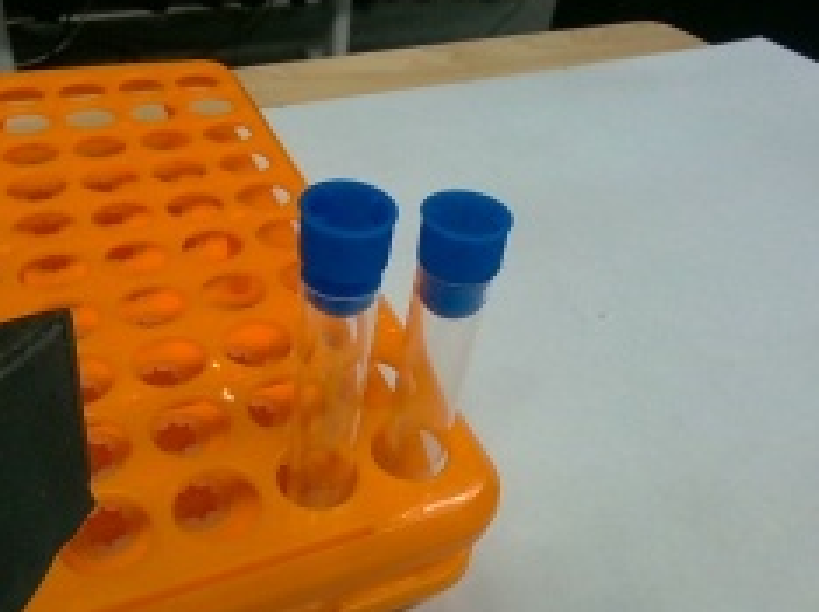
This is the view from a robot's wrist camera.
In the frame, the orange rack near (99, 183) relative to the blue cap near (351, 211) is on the left.
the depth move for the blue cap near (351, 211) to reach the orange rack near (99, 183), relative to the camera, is farther
